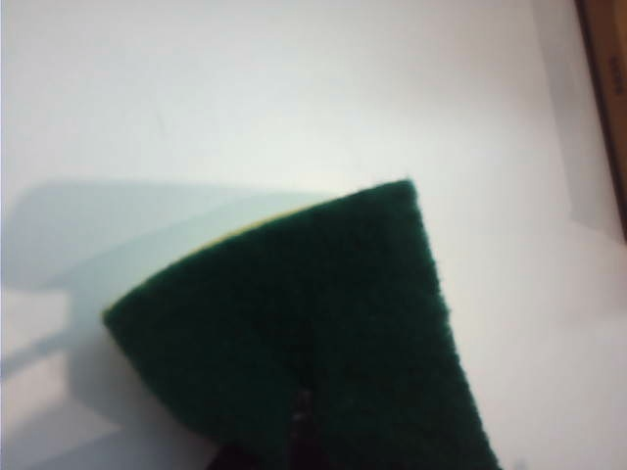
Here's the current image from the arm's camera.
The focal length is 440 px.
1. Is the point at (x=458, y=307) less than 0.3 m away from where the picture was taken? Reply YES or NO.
YES
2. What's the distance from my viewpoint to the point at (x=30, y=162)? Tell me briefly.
0.095 m or so.
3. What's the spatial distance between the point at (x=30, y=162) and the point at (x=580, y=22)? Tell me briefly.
Around 0.206 m.
